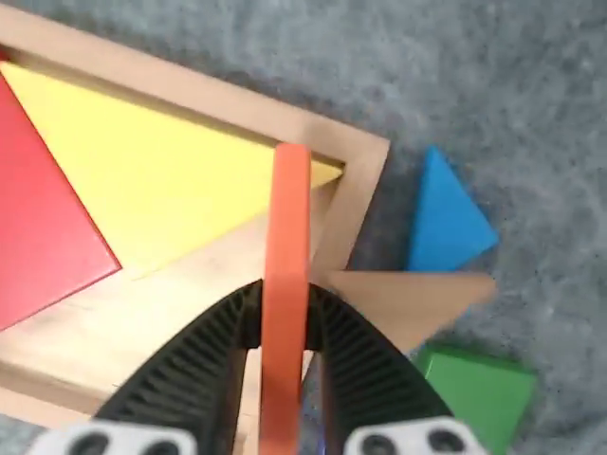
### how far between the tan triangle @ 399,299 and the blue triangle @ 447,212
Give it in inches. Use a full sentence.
A string stretched from the tan triangle @ 399,299 to the blue triangle @ 447,212 would measure 1.1 inches.

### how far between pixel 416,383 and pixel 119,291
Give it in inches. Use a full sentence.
A string stretched from pixel 416,383 to pixel 119,291 would measure 3.8 inches.

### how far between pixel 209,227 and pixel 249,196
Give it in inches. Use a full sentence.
A string stretched from pixel 209,227 to pixel 249,196 would measure 0.6 inches.

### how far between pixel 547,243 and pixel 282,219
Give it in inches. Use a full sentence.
A string stretched from pixel 547,243 to pixel 282,219 would measure 3.5 inches.

